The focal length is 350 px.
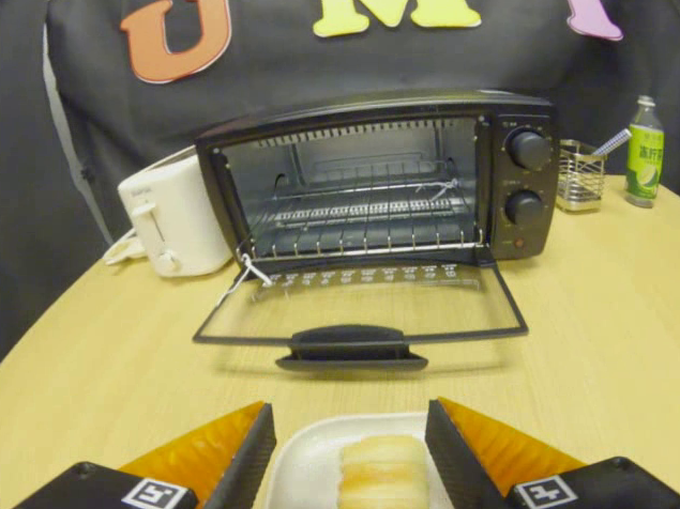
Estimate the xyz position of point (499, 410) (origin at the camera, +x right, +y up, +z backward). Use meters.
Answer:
(0.104, -0.115, -0.190)

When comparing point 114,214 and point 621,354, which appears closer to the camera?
point 621,354

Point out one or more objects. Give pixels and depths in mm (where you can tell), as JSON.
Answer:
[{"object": "wooden table", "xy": [644, 332], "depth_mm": 209}, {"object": "white toaster", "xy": [175, 214], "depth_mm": 365}, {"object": "wire holder", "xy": [579, 174]}, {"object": "bottle", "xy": [644, 151]}, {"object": "toaster oven", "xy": [396, 182], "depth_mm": 465}]

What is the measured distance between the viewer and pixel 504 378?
0.699 ft

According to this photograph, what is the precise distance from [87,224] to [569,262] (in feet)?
3.31

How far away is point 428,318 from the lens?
0.936ft

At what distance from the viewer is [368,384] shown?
9.23 inches

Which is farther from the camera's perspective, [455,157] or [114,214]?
[114,214]

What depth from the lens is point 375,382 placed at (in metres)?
0.23

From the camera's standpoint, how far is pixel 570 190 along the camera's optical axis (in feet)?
1.32

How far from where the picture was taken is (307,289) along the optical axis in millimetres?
351

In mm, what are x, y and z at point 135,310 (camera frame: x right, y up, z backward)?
(-254, -74, -377)

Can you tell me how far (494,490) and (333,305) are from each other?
0.26m

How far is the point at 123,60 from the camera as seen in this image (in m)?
0.60

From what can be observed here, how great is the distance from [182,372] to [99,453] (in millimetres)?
121

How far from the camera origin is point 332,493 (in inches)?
6.19

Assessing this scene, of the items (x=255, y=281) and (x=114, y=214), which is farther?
(x=114, y=214)

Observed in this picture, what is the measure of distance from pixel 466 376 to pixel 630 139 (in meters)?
0.49
